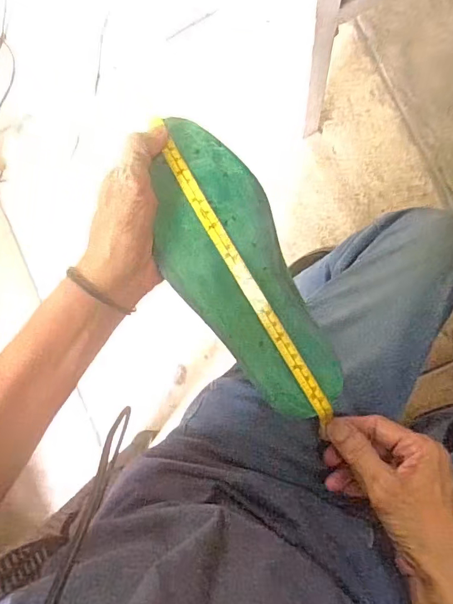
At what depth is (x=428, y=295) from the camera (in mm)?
443

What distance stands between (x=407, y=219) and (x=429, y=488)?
0.293m

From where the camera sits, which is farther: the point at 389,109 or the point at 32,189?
the point at 32,189

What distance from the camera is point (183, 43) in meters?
1.002

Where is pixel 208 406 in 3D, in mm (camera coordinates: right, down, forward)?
(-18, 104, 438)

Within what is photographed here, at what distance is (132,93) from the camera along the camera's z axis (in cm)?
102.4

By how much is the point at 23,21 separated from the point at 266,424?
3.686ft

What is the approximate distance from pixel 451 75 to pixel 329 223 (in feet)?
1.194

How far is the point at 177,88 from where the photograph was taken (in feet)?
3.312

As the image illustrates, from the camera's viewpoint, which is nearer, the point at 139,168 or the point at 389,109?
the point at 139,168

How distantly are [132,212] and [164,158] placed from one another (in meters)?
0.064

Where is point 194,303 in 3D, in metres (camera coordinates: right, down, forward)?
(-0.025, 0.002, 0.350)

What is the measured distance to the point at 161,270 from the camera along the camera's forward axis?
13.80 inches

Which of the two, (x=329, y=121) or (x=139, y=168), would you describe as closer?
(x=139, y=168)

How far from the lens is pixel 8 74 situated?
104.3cm

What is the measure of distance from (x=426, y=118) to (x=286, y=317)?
0.744 meters

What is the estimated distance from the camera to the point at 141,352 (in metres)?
0.973

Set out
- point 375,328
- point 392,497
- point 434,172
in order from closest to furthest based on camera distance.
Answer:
point 392,497, point 375,328, point 434,172

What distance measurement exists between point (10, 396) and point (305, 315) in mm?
224

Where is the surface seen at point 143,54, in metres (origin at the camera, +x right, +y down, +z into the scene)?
(-0.189, -0.567, 1.013)

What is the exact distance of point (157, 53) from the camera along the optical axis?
101.1 centimetres

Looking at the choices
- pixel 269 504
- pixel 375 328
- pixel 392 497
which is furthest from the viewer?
pixel 375 328

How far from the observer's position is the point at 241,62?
3.219 feet
